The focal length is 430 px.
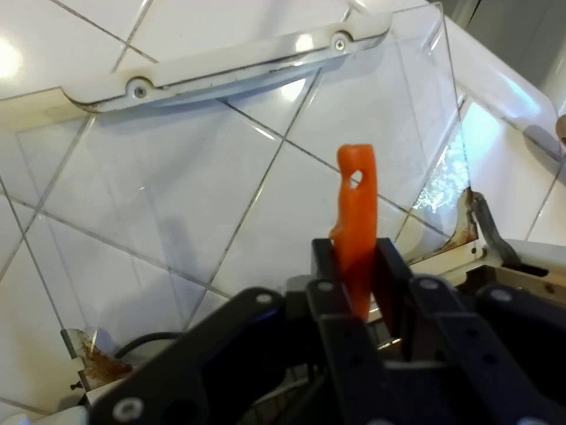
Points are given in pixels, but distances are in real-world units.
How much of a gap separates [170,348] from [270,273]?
0.195 meters

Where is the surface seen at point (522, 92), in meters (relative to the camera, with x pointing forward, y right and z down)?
(0.349, 0.191, -0.095)

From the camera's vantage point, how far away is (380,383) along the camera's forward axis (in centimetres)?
8.1

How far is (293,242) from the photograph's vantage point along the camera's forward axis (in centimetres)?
29.7

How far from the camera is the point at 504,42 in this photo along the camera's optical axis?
468mm

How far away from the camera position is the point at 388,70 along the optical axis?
309 millimetres

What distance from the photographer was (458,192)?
1.103 ft

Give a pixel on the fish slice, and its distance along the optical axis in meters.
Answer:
(358, 233), 0.159 meters

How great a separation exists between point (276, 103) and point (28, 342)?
212mm

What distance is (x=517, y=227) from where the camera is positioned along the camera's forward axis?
361 millimetres

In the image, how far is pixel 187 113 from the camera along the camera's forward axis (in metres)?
0.269

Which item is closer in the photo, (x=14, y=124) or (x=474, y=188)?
(x=14, y=124)

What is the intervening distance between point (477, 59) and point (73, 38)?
0.928ft

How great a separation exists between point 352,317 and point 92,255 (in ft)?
0.668

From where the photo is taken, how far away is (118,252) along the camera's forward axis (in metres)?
0.264

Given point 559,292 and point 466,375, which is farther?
point 559,292

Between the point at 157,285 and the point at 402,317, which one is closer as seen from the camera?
the point at 402,317

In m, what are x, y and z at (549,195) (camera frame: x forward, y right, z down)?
(0.367, 0.223, -0.015)
